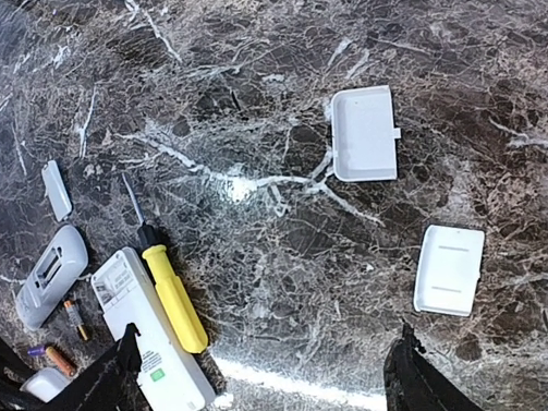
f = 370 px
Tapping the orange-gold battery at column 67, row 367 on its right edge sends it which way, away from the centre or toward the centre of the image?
away from the centre
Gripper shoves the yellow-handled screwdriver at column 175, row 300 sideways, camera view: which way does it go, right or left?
left
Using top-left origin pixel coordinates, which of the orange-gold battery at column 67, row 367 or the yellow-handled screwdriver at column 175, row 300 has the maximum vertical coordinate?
the orange-gold battery
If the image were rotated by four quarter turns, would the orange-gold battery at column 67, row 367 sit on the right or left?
left
